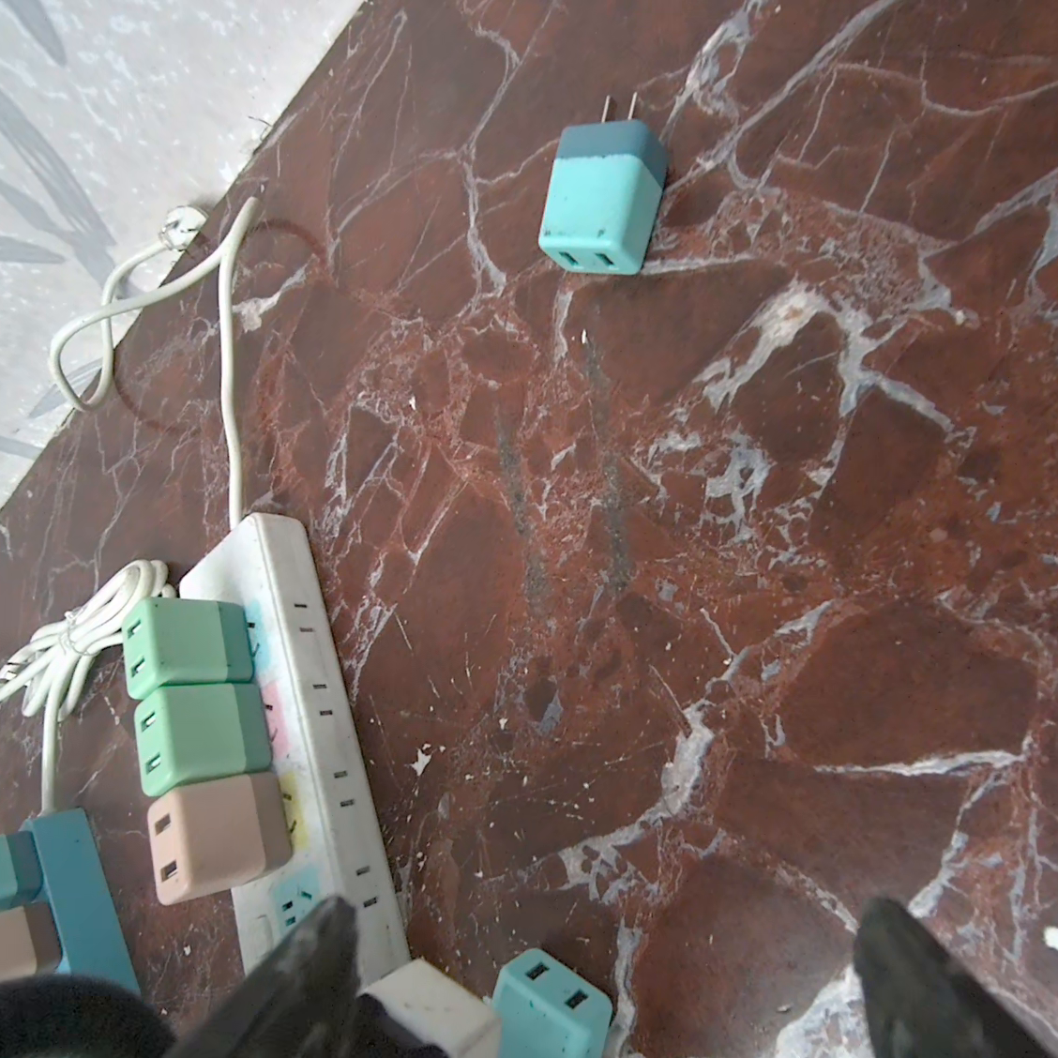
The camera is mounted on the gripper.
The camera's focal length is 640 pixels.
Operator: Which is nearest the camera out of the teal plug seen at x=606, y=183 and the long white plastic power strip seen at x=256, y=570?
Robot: The teal plug
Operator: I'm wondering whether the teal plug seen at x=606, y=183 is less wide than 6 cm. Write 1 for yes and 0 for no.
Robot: 1
